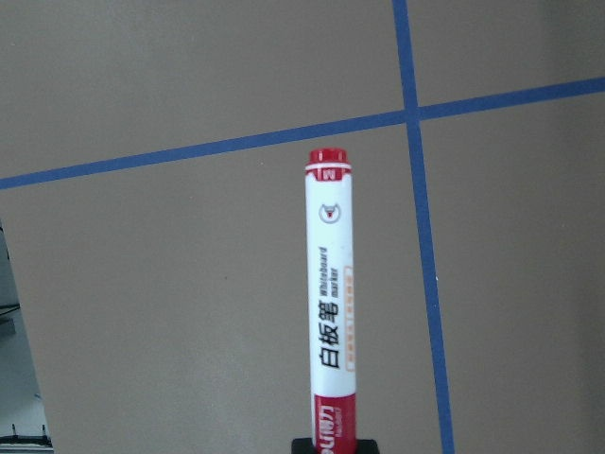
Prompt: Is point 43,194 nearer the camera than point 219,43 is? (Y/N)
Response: N

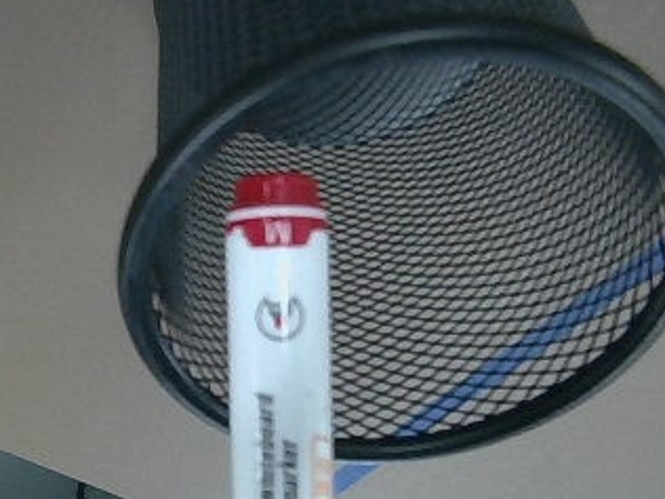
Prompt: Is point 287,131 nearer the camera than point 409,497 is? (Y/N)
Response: Y

